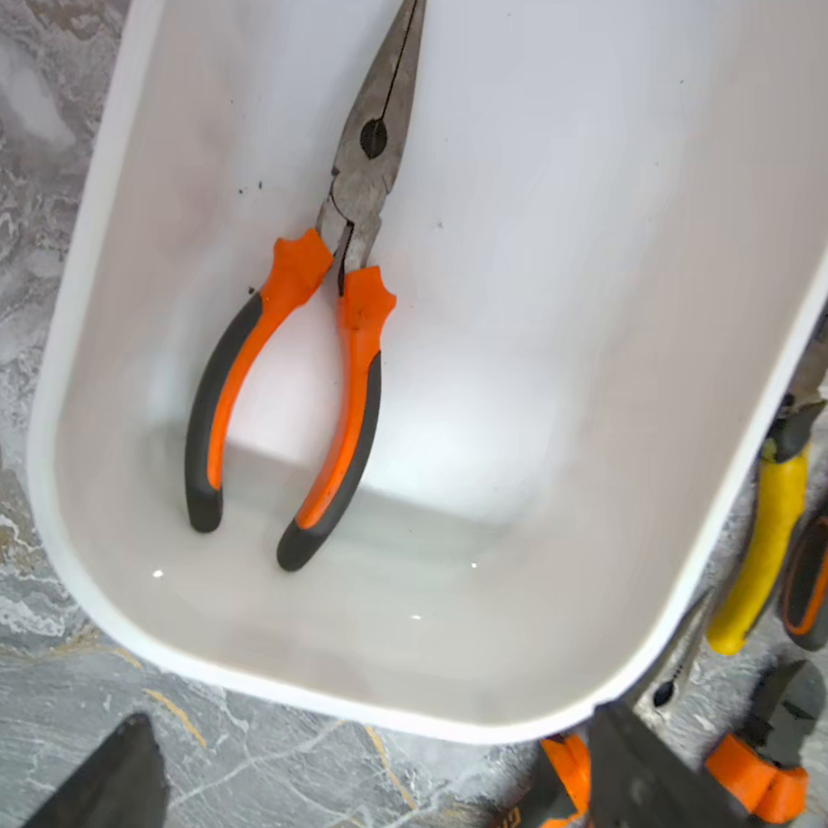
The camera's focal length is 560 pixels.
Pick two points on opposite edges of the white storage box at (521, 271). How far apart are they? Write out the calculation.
Actual span ≈ 16.2 cm
Edge pixels: (92, 160), (802, 344)
Span in the image = √((802 - 92)² + (344 - 160)²) = 733 px
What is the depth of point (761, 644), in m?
0.23
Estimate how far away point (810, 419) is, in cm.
20.0
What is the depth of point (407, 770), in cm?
22.1
